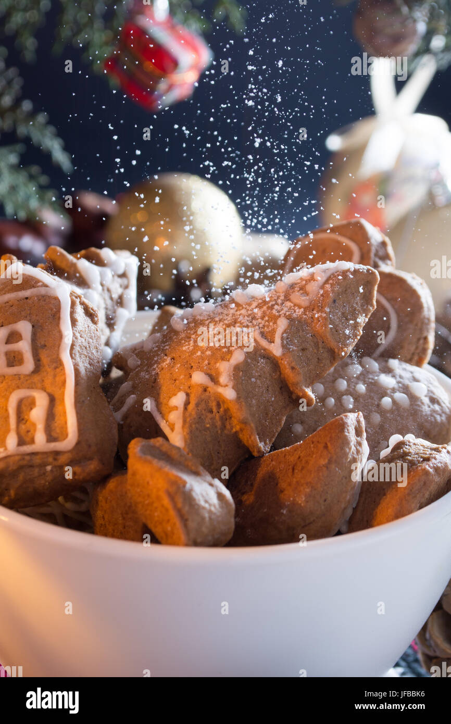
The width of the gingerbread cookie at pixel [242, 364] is 4.2 cm.
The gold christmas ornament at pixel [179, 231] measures 5.8 cm across.
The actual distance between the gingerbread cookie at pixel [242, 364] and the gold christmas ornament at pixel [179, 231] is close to 16.7 cm.
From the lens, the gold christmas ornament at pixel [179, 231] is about 43.6 cm away.
